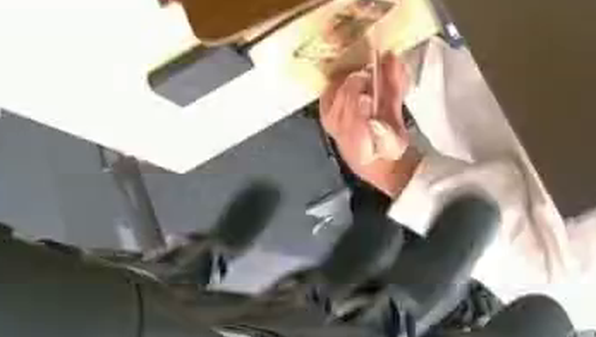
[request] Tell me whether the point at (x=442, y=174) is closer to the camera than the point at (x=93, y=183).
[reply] yep
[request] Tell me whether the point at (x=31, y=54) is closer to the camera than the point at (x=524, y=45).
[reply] nope
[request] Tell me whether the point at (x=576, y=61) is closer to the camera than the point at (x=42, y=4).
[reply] yep
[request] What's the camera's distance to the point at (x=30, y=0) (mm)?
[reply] I'd say 440mm.
